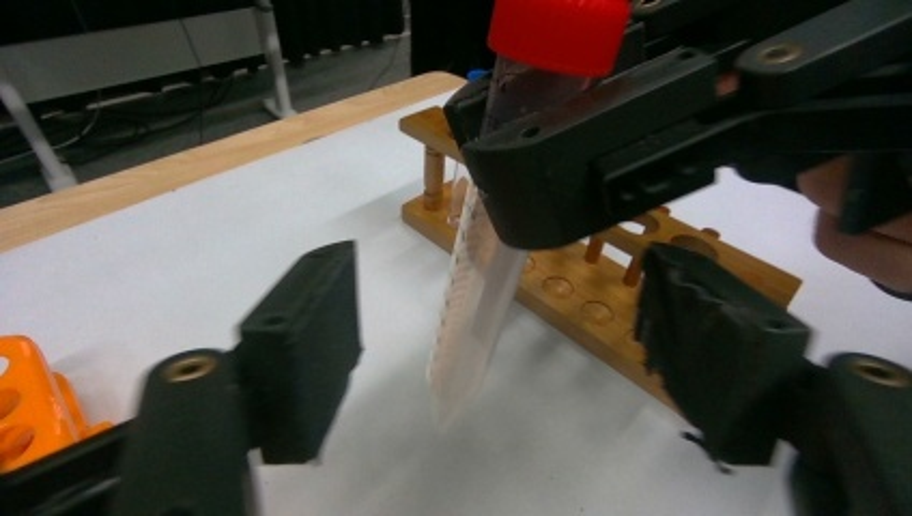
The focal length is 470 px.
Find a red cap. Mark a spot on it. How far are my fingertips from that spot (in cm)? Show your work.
Where the fingertips would meet: pixel (495, 289), depth ≈ 11.4 cm
Red cap: pixel (556, 35), depth ≈ 5.6 cm
Forward = object depth − fingertip depth = 5.6 − 11.4 = -5.8 cm
Right of the fingertips ≈ 0.2 cm
Down from the fingertips ≈ -3.4 cm
Total distance = √(forward² + right² + down²) = √((-5.8)² + 0.2² + (-3.4)²) = 6.7 cm
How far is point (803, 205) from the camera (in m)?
0.409
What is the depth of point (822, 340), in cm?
29.6
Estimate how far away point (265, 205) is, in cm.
37.3
